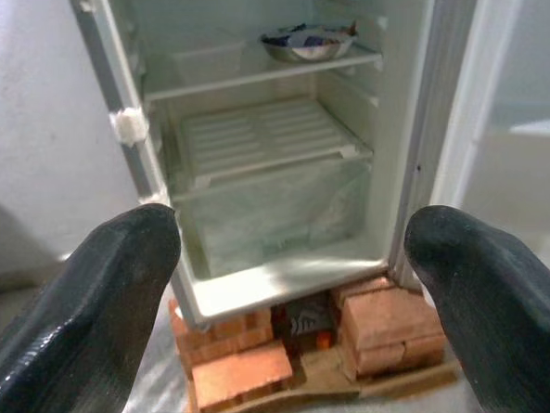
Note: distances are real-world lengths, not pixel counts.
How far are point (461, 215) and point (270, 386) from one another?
2.627 ft

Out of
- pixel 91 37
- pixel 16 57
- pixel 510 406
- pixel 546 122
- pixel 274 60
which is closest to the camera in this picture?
pixel 510 406

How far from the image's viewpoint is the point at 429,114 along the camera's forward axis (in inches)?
21.53

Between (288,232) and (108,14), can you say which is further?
(288,232)

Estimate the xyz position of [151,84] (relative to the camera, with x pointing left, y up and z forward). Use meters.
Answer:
(0.185, 0.182, 0.555)

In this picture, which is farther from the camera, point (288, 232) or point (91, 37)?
point (288, 232)

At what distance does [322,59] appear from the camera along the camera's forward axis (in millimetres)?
579

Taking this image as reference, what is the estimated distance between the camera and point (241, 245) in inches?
29.69

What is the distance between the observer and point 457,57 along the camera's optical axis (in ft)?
1.541

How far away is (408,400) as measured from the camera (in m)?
0.805

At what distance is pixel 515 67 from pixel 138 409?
913 mm

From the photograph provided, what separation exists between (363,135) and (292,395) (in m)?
0.544

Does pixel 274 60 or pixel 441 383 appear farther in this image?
pixel 441 383

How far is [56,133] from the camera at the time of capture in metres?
0.854

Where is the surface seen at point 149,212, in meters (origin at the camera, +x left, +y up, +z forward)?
(0.029, -0.001, 0.087)

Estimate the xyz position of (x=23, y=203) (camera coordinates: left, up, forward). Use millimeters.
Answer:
(631, 7, 932)

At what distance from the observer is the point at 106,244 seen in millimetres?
70

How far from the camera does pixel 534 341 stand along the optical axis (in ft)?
0.198

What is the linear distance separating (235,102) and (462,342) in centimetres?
81.0

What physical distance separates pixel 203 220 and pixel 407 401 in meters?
0.580

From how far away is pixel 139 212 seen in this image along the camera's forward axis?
84mm

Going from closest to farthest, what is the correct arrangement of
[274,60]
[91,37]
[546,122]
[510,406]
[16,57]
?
[510,406], [91,37], [546,122], [274,60], [16,57]

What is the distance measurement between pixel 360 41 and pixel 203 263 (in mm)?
497
